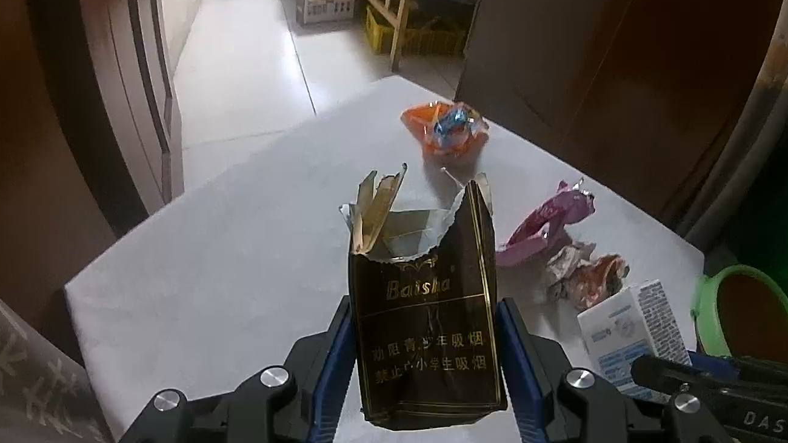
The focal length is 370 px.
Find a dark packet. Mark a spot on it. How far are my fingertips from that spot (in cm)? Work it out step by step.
Where the fingertips would meet: at (424, 311), depth: about 13.1 cm
Dark packet: at (419, 268), depth: about 11.5 cm
Ahead = object depth - fingertip depth = 11.5 - 13.1 = -1.6 cm
Right of the fingertips: about -0.2 cm
Down from the fingertips: about -1.8 cm
Total distance = sqrt(ahead^2 + right^2 + down^2) = sqrt((-1.6)^2 + (-0.2)^2 + (-1.8)^2) = 2.4 cm
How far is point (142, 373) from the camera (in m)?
0.211
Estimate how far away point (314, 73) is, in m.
1.456
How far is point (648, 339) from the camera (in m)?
0.174
